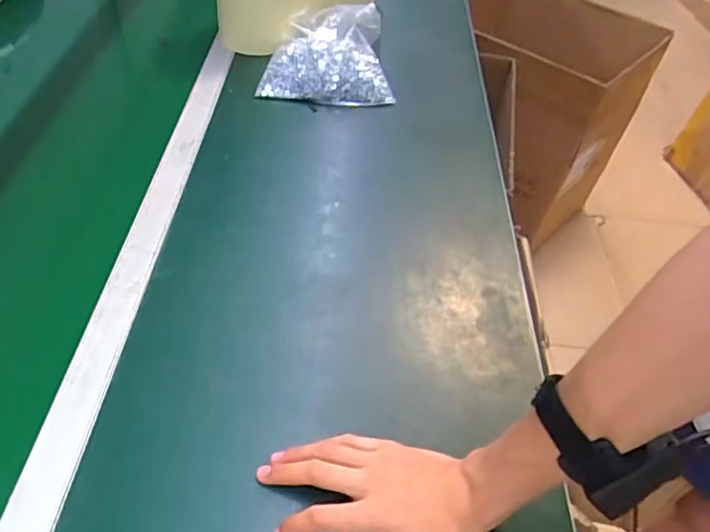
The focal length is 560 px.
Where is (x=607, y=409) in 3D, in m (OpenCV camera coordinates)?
(0.146, 0.083, 0.350)

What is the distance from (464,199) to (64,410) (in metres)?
0.497

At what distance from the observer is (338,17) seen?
81.7 cm

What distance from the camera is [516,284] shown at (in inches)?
24.66

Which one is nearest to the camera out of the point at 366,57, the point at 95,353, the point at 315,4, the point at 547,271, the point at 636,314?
the point at 636,314

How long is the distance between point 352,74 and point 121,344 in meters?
0.501

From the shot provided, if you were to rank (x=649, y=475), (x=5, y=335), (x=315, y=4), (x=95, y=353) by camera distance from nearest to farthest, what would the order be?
1. (x=649, y=475)
2. (x=95, y=353)
3. (x=5, y=335)
4. (x=315, y=4)

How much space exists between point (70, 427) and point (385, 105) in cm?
58.6

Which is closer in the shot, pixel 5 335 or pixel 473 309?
pixel 473 309

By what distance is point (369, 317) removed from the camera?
1.895ft

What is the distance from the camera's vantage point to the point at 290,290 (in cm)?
59.1

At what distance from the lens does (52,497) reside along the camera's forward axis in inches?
16.50

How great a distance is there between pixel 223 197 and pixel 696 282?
0.490m

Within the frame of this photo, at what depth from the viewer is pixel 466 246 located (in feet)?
2.138

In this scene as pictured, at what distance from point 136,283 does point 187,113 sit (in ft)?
0.961

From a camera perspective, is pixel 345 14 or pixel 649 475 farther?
pixel 345 14

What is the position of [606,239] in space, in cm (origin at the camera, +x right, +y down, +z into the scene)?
(73.2, -8.1, 172.9)

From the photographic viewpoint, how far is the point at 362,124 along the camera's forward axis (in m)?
0.795

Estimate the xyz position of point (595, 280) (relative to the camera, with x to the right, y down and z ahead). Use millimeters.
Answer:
(672, 38, 1661)

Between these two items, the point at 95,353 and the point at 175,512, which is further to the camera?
the point at 95,353

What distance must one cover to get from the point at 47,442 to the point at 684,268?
46.6 cm

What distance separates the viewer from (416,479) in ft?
1.453

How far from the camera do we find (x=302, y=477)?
17.51 inches
